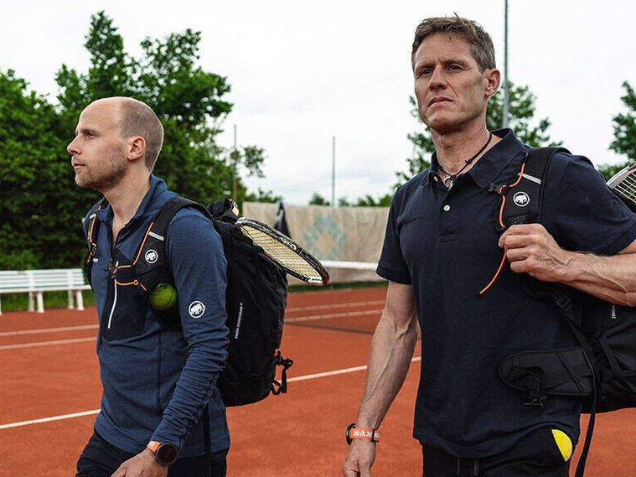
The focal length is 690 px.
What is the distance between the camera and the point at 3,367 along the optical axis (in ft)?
29.6

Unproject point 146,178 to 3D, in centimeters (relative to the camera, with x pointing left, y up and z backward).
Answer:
(61, 22, -248)

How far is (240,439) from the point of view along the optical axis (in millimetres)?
5709

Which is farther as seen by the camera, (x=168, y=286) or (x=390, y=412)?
(x=390, y=412)

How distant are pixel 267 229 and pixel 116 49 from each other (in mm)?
19670

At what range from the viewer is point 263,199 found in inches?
1153

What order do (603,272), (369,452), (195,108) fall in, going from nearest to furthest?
(603,272), (369,452), (195,108)

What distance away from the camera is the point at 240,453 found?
5.35 metres

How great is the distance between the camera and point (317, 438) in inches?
226

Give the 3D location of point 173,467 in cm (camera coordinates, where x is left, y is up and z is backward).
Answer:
(47, -75, -227)

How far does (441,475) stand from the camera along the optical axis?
196 cm

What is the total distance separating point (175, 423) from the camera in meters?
2.08

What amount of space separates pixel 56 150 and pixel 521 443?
18251 mm

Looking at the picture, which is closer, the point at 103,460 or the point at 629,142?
the point at 103,460

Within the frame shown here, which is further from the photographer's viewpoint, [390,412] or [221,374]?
[390,412]

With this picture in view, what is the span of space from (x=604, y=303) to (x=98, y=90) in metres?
20.3

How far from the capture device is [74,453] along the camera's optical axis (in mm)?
5398

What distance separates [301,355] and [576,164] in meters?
8.33

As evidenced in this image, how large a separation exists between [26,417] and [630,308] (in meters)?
6.02

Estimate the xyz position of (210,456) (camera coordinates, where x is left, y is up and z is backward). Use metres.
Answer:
(0.35, -0.71, -2.26)

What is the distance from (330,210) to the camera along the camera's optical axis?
21187 millimetres

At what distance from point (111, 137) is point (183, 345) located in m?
0.76

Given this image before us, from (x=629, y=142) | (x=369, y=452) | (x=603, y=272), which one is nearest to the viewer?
(x=603, y=272)
